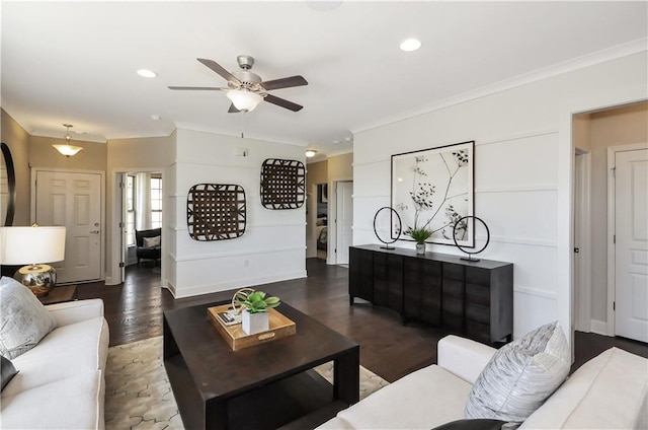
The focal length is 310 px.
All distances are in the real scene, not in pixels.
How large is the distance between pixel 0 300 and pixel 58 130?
14.5 ft

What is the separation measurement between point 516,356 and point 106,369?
3.04 meters

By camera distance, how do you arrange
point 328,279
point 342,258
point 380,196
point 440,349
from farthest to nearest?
point 342,258, point 328,279, point 380,196, point 440,349

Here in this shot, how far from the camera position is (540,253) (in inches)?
117

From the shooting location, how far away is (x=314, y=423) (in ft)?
6.01

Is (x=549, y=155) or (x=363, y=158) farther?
(x=363, y=158)

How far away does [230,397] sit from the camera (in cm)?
155

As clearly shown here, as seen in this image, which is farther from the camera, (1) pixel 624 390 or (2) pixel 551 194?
(2) pixel 551 194

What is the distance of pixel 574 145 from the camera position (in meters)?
2.99

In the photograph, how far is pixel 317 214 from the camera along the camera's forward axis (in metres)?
9.24

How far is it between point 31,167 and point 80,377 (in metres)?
5.28

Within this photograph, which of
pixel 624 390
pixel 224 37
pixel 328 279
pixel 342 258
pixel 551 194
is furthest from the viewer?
pixel 342 258

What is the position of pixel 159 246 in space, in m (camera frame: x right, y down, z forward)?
(-3.77, 0.73, 7.19)

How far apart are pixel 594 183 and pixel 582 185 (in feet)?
0.40

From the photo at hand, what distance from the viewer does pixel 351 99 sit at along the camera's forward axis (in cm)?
369

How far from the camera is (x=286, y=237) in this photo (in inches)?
231

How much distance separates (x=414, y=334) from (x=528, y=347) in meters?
2.31

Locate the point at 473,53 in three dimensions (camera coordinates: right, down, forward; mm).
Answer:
(1234, -1334, 2590)

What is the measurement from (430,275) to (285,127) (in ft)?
10.2

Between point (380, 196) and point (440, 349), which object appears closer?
point (440, 349)

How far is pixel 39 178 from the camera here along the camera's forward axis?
5270 millimetres

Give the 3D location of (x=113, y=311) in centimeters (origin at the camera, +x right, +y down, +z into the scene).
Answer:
(-277, 128, 414)

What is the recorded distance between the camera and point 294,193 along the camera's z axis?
5867 millimetres
